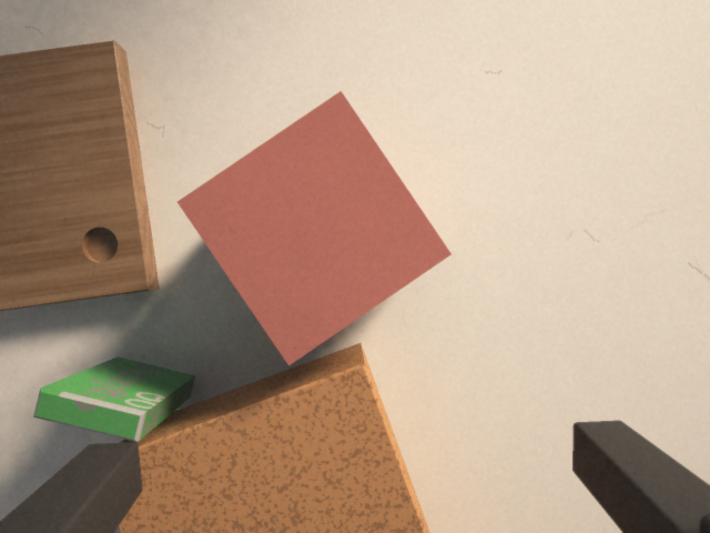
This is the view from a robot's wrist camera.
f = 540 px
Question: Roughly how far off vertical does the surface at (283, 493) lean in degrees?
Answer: 90°

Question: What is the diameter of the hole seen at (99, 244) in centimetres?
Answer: 1.3 centimeters

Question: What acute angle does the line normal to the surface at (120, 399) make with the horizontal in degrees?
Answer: 0°

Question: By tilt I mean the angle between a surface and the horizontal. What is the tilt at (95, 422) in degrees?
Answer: 0°

